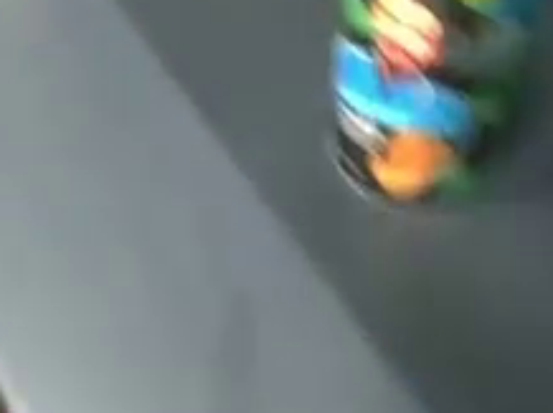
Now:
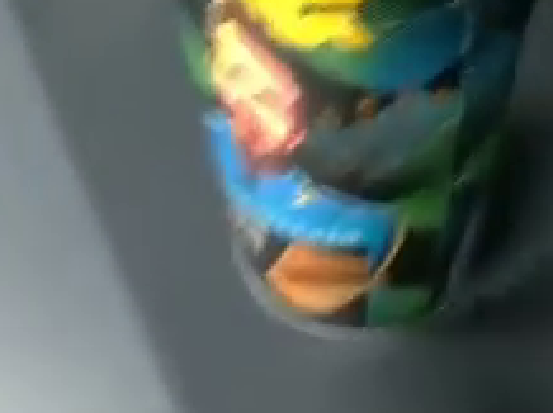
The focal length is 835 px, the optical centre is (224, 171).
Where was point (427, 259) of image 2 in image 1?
[484, 148]
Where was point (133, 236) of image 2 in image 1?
[252, 158]
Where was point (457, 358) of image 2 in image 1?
[488, 217]
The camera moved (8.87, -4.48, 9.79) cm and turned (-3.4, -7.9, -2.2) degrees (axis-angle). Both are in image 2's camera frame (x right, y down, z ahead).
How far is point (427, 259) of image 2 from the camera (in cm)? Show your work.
In image 1: (484, 148)
Lens distortion: small
With the camera's turn undone = (484, 148) rotated by (3.4, 7.9, 2.2) degrees = (620, 108)
Parallax in x = 620 - 427 = 193 px
Pixels from centre = 620 - 224 = 396 px
Depth = (focal length * move right - pixels from centre * move ahead) / parallax = (835 * 8.87 - 396 * 9.79) / 193 = (7406.45 - 3876.84) / 193 = 3529.61 / 193 = 18.3 cm
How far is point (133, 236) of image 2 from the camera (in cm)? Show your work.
In image 1: (252, 158)
Lens distortion: small
With the camera's turn undone = (252, 158) rotated by (3.4, 7.9, 2.2) degrees = (370, 111)
Parallax in x = 370 - 133 = 237 px
Pixels from centre = 370 - 224 = 146 px
Depth = (focal length * move right - pixels from centre * move ahead) / parallax = (835 * 8.87 - 146 * 9.79) / 237 = (7406.45 - 1429.34) / 237 = 5977.11 / 237 = 25.2 cm
